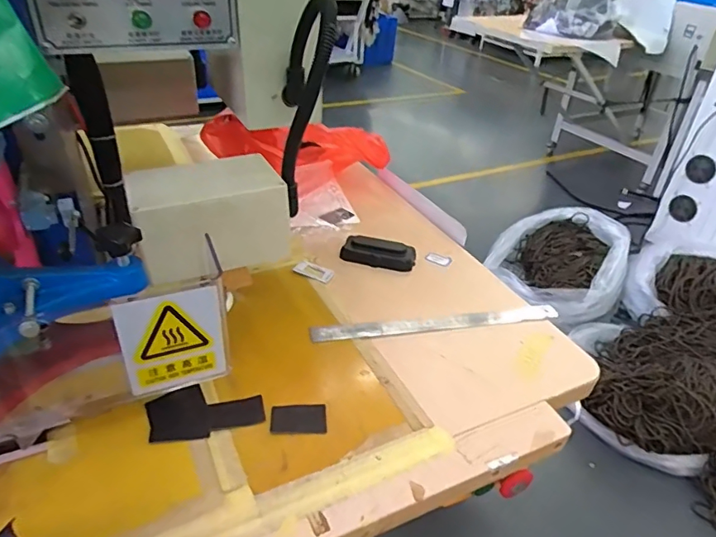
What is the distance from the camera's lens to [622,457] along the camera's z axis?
140.0cm

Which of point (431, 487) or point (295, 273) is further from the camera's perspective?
point (295, 273)

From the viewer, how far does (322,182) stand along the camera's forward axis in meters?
0.887

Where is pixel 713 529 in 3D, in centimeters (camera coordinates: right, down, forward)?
(88.9, 65.3, 127.0)

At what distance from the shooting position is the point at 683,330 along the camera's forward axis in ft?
5.523

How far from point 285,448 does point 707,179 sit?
214.4cm

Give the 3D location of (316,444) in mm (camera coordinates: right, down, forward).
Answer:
(-40, 167, 482)

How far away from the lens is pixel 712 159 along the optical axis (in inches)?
77.11

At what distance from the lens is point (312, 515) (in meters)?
0.429

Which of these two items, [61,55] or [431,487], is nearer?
[431,487]

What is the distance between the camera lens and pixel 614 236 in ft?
6.553

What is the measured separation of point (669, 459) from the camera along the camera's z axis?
53.75 inches

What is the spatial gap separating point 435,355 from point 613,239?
166.2 cm

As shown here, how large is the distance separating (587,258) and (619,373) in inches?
24.14

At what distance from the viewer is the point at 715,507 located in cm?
129.3

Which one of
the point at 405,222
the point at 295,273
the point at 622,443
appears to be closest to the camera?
the point at 295,273

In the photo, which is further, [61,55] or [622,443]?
[622,443]

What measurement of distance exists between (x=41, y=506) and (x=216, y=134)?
580 mm

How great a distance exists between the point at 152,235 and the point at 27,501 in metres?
0.240

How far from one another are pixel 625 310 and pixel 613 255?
0.206 meters

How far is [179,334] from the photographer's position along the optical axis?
0.425m

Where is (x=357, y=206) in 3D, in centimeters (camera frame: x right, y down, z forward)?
(-0.1, -11.3, 91.6)

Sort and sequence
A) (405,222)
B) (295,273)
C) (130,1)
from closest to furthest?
(130,1)
(295,273)
(405,222)
